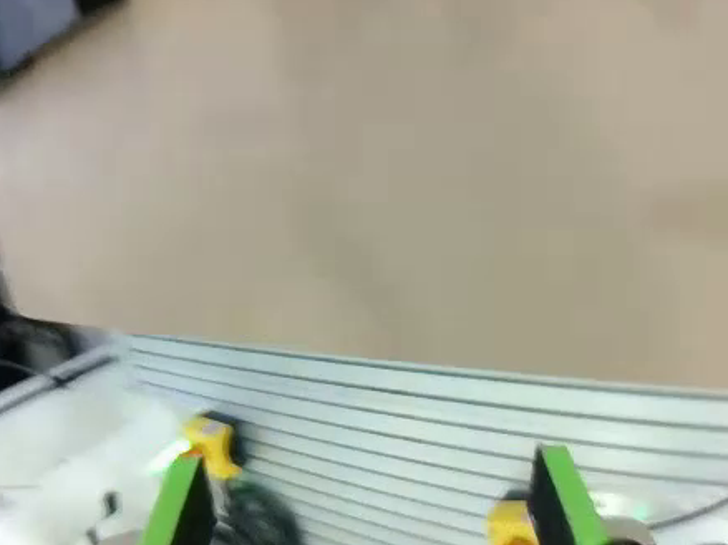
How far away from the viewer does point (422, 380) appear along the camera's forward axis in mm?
637

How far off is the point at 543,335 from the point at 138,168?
429mm

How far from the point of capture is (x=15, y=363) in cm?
285.5

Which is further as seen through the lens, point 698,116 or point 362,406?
point 362,406

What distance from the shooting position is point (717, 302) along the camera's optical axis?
1.029ft

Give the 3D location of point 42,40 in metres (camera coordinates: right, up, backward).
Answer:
(-0.326, 0.238, -0.523)

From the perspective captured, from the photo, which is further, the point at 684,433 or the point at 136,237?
the point at 136,237

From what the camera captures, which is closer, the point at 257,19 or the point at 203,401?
the point at 257,19

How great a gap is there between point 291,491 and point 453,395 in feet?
1.165

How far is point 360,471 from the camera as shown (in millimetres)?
740

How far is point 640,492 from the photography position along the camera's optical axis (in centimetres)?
51.9

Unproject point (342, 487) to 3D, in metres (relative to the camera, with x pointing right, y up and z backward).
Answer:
(-0.029, -0.287, -0.771)

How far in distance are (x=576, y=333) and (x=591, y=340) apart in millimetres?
11

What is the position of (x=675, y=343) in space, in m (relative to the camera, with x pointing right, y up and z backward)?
(0.192, -0.043, -0.336)

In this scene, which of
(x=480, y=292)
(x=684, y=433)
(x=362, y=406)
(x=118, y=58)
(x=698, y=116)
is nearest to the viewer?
(x=698, y=116)

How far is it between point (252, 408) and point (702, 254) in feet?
2.152

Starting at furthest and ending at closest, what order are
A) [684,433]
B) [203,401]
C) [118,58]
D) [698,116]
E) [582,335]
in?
[203,401] → [118,58] → [684,433] → [582,335] → [698,116]

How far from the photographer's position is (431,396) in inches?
25.05

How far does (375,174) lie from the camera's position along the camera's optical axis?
1.399ft

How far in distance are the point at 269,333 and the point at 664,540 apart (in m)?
0.418

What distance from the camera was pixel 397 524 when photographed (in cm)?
73.3

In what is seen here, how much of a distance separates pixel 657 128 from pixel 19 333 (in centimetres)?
323.5

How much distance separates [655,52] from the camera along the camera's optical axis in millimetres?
294
